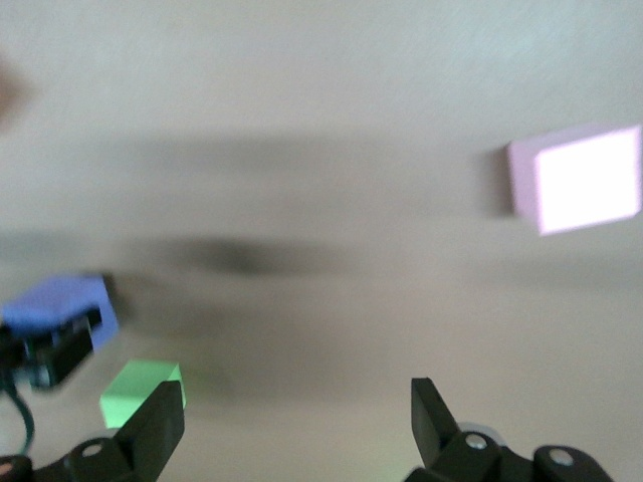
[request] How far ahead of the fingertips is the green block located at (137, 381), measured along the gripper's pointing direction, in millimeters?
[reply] roughly 229 millimeters
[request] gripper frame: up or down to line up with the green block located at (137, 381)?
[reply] down
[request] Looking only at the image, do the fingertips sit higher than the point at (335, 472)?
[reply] yes
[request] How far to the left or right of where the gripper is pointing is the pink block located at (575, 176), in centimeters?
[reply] right: 18.3 centimeters
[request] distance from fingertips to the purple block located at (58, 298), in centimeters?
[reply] roughly 29.5 centimeters
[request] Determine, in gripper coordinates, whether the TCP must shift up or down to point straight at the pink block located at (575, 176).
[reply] up
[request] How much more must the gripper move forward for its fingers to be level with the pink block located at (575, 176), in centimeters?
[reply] roughly 10.9 centimeters
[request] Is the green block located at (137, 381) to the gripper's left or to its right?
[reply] left
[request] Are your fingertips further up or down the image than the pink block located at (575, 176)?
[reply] down
